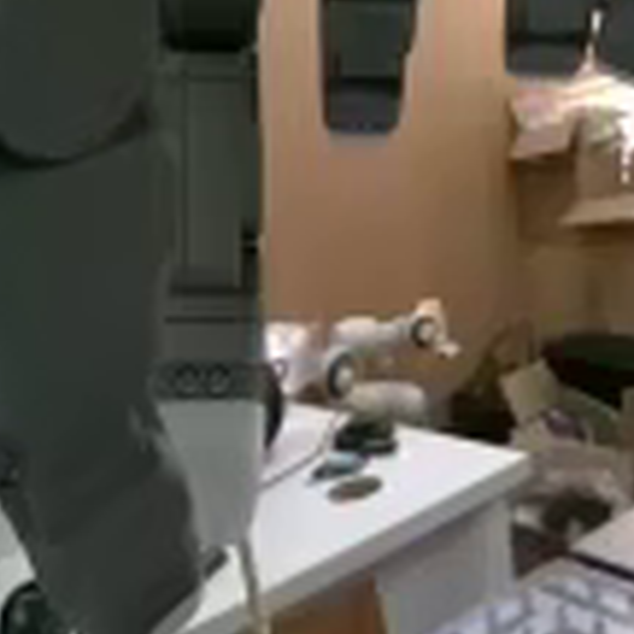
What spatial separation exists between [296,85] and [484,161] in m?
0.97

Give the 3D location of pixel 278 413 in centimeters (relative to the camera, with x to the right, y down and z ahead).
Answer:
(-4.7, 9.1, 99.5)

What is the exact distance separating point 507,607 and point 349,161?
8.379ft

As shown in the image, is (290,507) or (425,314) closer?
(290,507)

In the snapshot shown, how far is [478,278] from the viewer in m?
3.32

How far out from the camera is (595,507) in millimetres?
2135

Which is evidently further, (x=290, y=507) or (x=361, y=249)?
(x=361, y=249)

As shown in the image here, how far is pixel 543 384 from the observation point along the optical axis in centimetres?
263.3

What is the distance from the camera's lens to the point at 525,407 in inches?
103.00

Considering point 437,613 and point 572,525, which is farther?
point 572,525

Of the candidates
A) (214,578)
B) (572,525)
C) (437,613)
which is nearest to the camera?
(214,578)

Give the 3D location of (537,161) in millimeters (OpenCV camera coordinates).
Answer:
(927, -492, 3385)

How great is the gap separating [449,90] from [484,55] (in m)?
0.25

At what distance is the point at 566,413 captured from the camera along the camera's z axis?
257.3 cm

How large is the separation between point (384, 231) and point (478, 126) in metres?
0.65

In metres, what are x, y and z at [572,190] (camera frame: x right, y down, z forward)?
(1.025, -0.381, 3.220)

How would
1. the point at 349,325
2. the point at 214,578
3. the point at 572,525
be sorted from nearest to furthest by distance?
1. the point at 214,578
2. the point at 572,525
3. the point at 349,325

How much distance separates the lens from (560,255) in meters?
3.29

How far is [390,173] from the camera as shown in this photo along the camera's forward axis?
9.958 ft

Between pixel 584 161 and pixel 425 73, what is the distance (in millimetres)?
684

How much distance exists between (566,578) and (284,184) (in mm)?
2366

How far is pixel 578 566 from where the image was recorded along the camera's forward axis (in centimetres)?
43.5

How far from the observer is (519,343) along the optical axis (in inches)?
133.76
